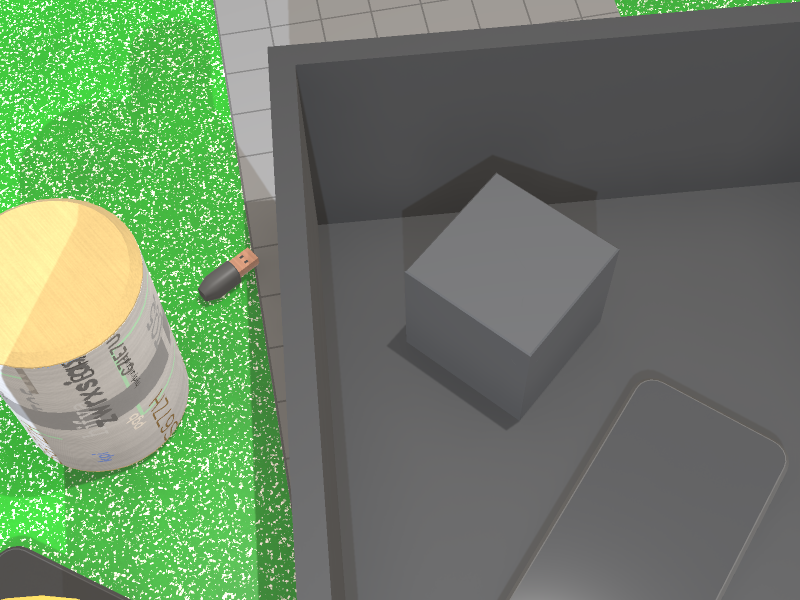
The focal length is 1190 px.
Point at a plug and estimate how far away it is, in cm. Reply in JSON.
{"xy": [227, 275], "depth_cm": 55.5}
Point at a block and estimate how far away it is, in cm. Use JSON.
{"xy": [507, 294], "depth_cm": 48.4}
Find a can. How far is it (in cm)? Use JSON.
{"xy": [85, 337], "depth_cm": 43.1}
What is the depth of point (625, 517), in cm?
49.5
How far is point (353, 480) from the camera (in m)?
0.513
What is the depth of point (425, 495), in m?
0.510
